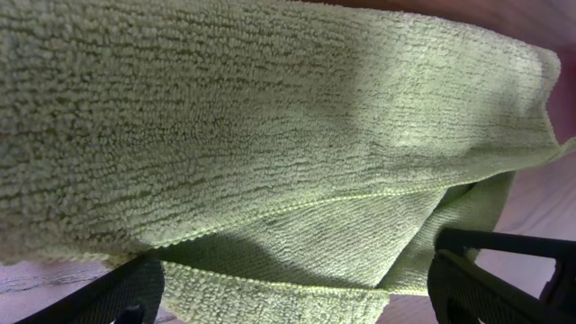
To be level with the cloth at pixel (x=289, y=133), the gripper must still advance 4 centimetres.
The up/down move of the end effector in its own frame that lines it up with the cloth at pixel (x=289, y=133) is 3 centimetres up.
